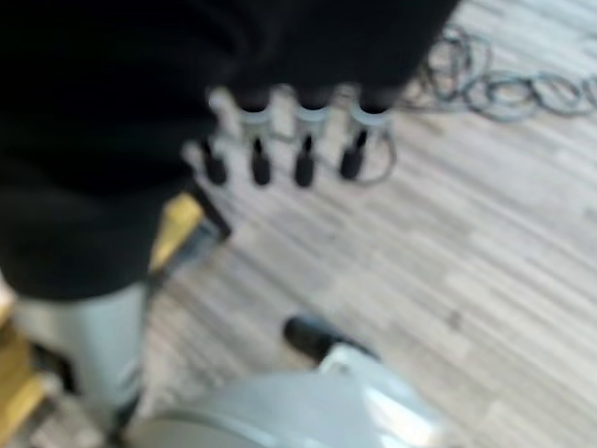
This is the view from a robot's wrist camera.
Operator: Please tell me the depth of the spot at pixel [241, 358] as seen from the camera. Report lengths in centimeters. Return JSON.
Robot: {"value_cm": 58.3}
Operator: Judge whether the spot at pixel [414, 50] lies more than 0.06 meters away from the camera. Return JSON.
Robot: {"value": true}
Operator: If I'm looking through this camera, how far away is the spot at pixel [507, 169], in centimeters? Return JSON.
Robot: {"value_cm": 74.0}
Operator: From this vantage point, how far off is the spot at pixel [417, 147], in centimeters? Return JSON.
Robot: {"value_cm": 77.0}
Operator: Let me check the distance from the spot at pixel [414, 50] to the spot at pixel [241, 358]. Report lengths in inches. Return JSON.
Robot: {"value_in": 23.5}
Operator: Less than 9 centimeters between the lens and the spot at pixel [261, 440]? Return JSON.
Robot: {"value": false}
